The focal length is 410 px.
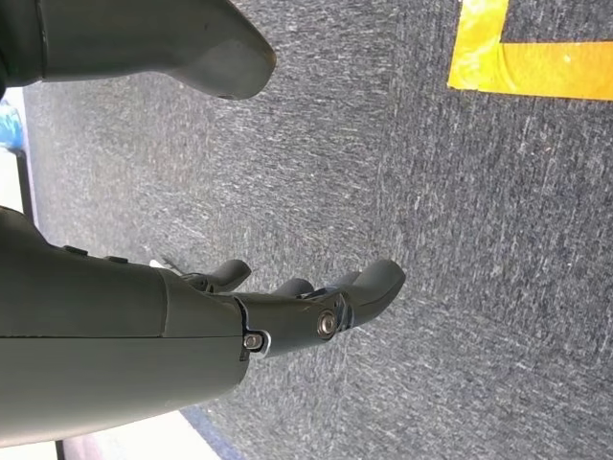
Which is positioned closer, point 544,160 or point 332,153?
point 544,160

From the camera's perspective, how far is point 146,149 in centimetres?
152.5

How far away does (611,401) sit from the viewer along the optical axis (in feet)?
2.134

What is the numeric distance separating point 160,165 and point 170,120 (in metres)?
0.184

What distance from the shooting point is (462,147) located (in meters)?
0.729

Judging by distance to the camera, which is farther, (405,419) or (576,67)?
(405,419)

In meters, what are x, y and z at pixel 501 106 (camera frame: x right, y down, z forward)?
(0.312, -0.197, 0.676)

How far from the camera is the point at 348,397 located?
103.2 centimetres

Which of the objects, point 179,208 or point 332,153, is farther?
point 179,208

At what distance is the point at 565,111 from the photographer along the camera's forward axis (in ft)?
2.030

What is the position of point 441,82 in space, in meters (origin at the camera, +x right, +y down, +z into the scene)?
(0.234, -0.256, 0.733)

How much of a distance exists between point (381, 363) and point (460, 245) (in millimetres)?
344

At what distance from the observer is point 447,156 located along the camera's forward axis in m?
0.750

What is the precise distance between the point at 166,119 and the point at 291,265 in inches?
27.98

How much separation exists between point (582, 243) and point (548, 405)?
290 millimetres

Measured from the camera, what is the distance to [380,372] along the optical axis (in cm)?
94.8

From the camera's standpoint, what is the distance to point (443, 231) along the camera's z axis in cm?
78.2

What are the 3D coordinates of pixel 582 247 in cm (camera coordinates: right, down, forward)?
(41.5, 2.7, 63.6)

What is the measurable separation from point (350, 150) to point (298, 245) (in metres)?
0.288

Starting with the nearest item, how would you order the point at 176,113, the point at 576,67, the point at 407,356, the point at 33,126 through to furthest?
the point at 576,67, the point at 407,356, the point at 176,113, the point at 33,126

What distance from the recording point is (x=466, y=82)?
0.703 m

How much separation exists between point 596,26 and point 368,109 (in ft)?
1.239

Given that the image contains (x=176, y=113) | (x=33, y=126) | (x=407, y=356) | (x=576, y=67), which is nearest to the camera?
(x=576, y=67)
